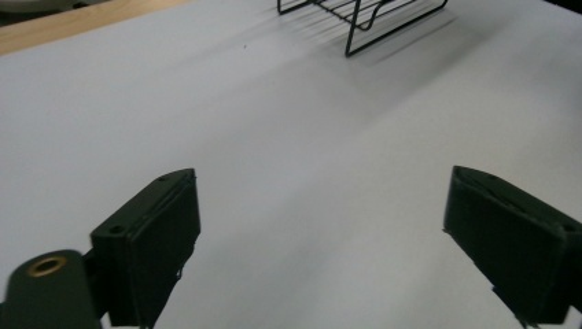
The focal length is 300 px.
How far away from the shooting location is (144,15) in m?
0.324

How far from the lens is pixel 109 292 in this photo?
0.206 ft

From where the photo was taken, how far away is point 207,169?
20.7cm

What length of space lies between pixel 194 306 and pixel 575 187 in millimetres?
276

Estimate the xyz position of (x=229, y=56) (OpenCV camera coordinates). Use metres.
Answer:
(-0.058, -0.104, 0.287)

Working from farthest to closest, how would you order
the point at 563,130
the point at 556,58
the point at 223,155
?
1. the point at 556,58
2. the point at 563,130
3. the point at 223,155

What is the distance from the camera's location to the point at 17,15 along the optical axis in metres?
1.303

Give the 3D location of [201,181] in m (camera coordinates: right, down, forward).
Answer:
(-0.060, 0.012, 0.200)

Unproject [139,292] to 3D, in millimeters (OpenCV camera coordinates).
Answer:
(-32, 28, 63)

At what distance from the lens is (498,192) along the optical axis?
0.245ft

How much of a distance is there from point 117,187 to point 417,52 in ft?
1.010

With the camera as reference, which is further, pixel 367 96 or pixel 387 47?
pixel 387 47

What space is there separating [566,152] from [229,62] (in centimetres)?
29.8

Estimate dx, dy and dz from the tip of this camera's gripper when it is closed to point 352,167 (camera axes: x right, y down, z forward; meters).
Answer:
(0.035, -0.004, 0.104)

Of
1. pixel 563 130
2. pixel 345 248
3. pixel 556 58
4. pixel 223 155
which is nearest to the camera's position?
pixel 345 248

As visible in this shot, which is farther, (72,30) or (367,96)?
(72,30)

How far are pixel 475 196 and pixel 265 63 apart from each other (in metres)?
0.242

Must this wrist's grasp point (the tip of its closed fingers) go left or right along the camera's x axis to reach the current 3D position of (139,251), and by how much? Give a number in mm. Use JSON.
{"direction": "left", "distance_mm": 43}

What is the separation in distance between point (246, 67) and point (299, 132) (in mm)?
93

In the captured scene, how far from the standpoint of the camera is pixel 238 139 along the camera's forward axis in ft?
0.738

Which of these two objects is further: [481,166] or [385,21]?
[385,21]

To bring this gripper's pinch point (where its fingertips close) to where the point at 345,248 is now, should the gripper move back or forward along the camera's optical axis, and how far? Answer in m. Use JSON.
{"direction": "forward", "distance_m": 0.066}

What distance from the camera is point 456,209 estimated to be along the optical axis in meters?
0.087

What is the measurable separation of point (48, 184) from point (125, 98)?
0.088 metres

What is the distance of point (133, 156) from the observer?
0.684ft

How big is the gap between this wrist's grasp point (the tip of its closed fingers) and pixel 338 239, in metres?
0.082

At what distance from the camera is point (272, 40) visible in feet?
1.015
